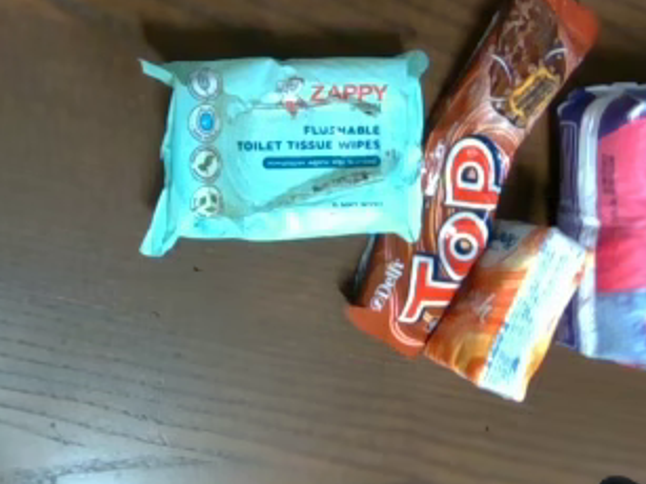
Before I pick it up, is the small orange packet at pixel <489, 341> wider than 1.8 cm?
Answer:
yes
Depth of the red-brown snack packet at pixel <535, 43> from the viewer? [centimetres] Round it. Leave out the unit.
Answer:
29
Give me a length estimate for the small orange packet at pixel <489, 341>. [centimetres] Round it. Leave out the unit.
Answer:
7
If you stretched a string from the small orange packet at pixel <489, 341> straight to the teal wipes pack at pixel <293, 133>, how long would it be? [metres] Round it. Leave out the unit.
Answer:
0.12
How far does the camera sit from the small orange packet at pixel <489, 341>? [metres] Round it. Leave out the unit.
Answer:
0.29
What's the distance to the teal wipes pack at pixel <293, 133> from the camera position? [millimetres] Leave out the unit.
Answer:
275
